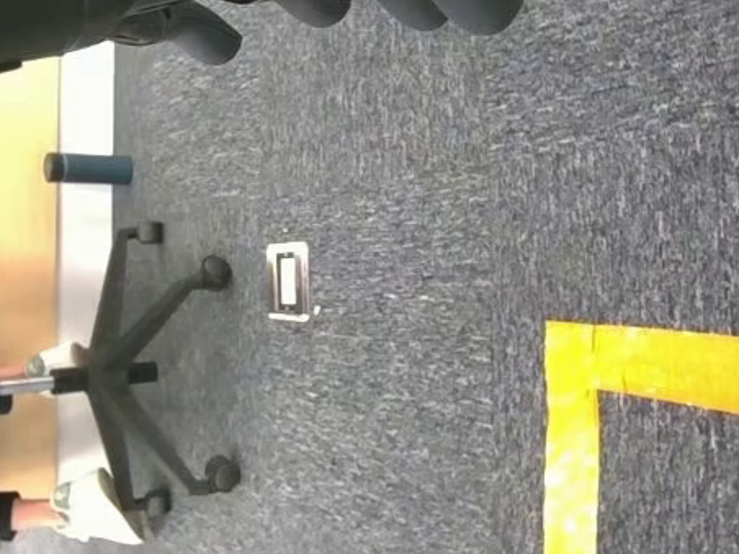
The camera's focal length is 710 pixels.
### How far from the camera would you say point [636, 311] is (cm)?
58.7

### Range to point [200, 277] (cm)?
103.1

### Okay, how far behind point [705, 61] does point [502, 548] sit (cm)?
9.7

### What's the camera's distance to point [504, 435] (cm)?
67.0

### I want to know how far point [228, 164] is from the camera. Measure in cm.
103.6

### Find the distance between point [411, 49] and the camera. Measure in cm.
79.8

